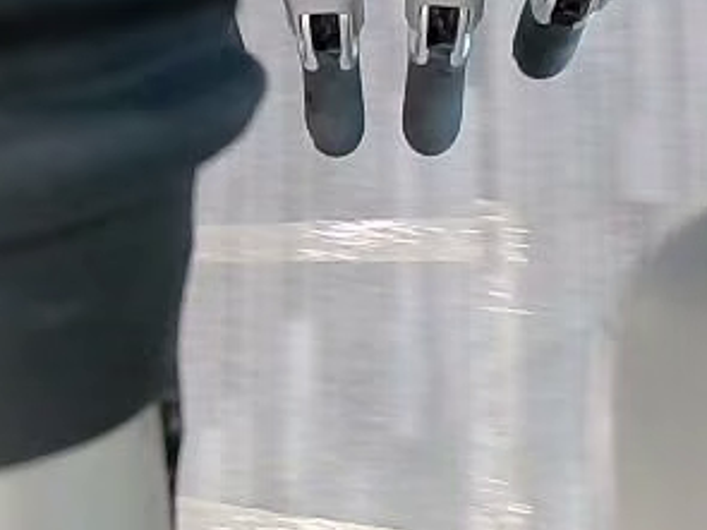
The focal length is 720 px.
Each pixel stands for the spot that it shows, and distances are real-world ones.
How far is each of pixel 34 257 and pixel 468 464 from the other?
55.1cm

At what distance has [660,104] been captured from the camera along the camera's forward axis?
0.515 metres

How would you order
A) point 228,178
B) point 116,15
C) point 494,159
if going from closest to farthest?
point 116,15 < point 494,159 < point 228,178

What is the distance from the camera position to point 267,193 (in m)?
0.653

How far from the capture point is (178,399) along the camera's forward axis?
0.250ft

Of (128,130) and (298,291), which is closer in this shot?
(128,130)

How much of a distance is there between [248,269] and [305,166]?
0.107m

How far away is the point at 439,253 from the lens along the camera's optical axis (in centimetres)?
58.1

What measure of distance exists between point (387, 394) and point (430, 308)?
0.259ft

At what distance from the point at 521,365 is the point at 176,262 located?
0.514m

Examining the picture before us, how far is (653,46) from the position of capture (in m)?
0.519

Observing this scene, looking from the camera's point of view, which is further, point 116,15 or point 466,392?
point 466,392

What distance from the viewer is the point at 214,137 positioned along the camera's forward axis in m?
0.063

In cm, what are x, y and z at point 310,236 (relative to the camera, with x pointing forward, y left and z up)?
(63.3, 3.8, 2.6)

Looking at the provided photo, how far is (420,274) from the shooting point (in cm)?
58.7

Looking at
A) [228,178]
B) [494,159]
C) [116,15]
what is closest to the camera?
[116,15]

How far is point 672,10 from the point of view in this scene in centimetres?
51.9

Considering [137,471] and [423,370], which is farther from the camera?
[423,370]

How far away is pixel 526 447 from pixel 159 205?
53.1cm

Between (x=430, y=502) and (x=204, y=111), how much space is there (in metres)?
0.565

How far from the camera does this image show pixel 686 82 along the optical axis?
0.511 metres

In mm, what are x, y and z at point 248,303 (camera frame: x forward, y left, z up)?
(660, 94, -32)

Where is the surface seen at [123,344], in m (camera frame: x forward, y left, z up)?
(0.062, 0.019, -0.006)
